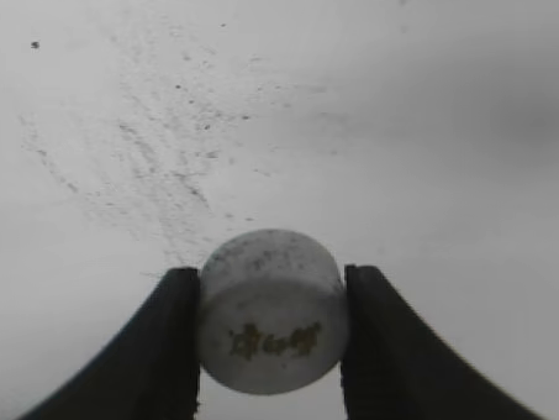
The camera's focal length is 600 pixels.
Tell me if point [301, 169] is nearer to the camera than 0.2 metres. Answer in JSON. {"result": false}
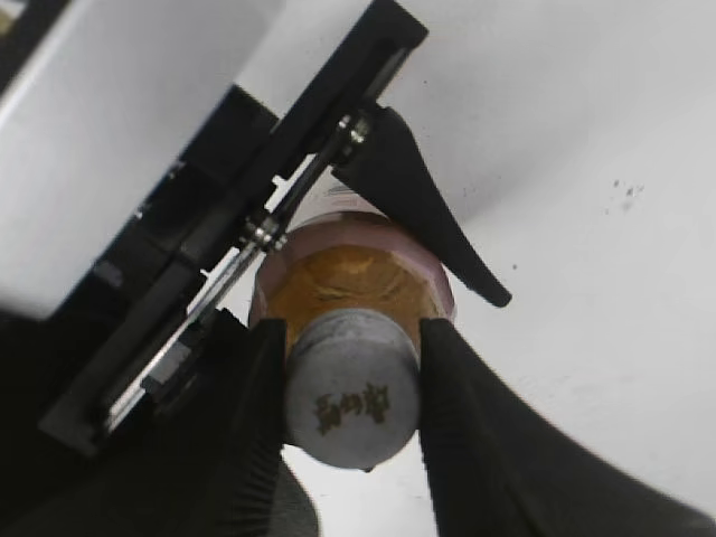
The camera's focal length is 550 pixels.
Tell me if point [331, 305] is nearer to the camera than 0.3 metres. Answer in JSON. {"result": true}
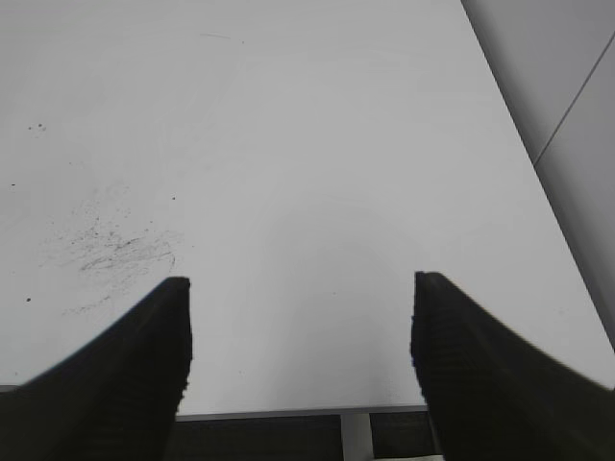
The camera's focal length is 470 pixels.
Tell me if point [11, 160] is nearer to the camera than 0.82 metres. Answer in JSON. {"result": true}
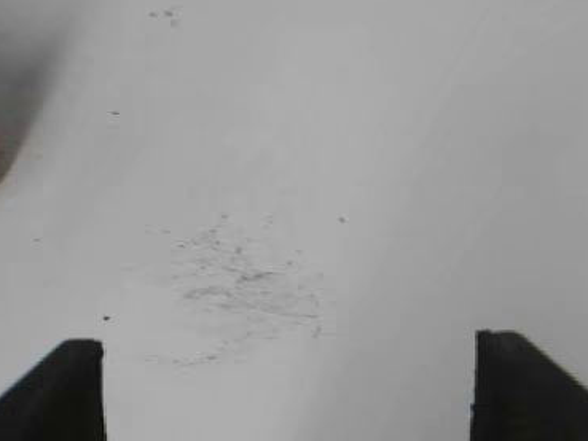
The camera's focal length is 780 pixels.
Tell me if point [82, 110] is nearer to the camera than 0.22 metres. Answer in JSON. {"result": false}
